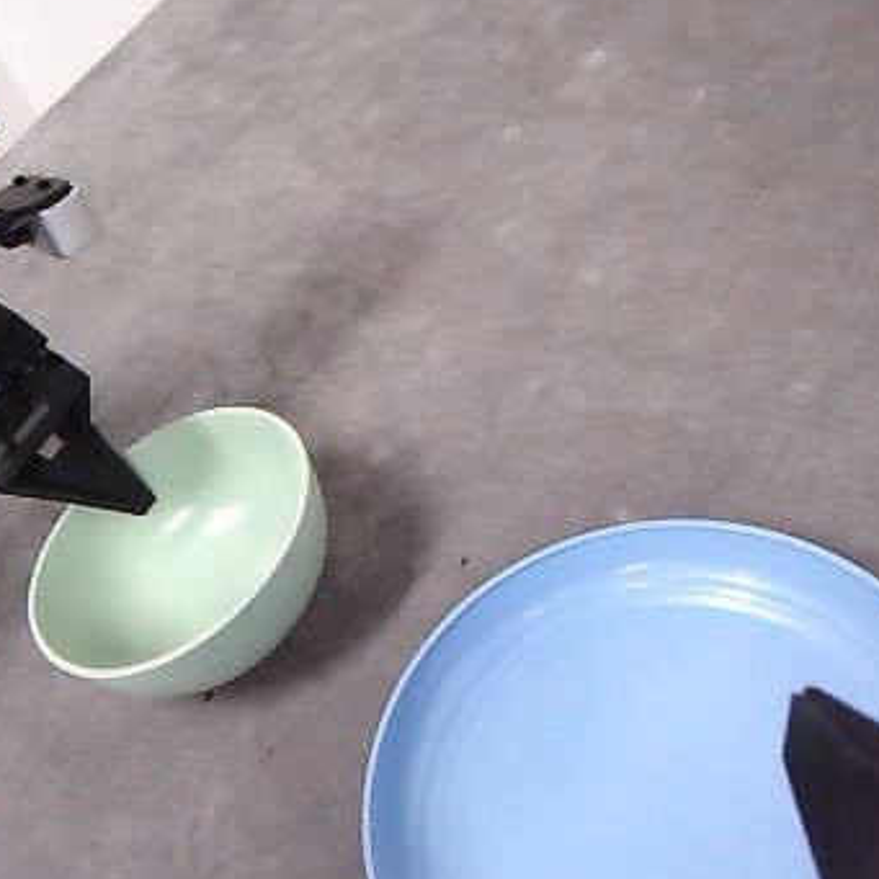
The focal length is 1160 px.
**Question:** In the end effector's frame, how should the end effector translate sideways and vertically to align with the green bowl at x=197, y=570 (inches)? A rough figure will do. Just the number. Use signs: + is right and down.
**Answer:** (-3, +7)

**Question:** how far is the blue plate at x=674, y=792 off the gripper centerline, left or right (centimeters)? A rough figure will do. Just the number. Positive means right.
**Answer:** +11

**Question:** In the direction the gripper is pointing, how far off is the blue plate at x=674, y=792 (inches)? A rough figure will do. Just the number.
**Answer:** 9

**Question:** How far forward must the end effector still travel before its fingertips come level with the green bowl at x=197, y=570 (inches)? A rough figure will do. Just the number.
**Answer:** 14

